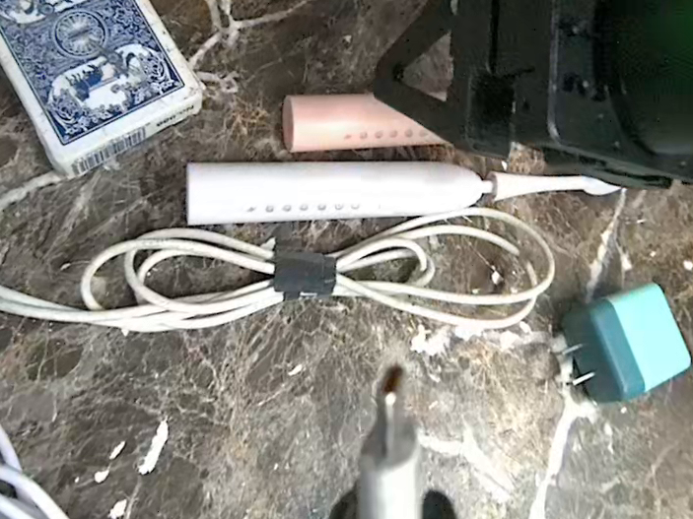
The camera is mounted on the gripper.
Input: Using depth, how far is the spot at pixel 97,164 from the spot at pixel 592,123? (Unit: centimeters) Digits only.
Output: 20.1
Input: What's the length of the vector from the spot at pixel 185,62 to the spot at pixel 291,195? (Unit: centimeters) Digits only.
Output: 7.3
Input: Depth comparison between the spot at pixel 34,57 and the spot at pixel 231,48: which is farther?
Output: spot at pixel 231,48
Input: What's the distance between the spot at pixel 34,57 and the spot at pixel 231,48? (Unit: centimeters) Digits only.
Output: 8.6
Input: depth of the spot at pixel 97,164
(Unit: centimeters) Digits only.
Output: 28.3
Input: I want to know how far the spot at pixel 592,123 is from the camera. (Unit: centimeters) Digits only.
Output: 18.8
Input: What depth would a depth sensor at the camera report for the spot at pixel 185,62? (Unit: centimeters) Digits only.
Output: 28.7
Input: How far into the scene is the spot at pixel 291,195, counting from the camera? (Unit: centimeters) Digits only.
Output: 28.5
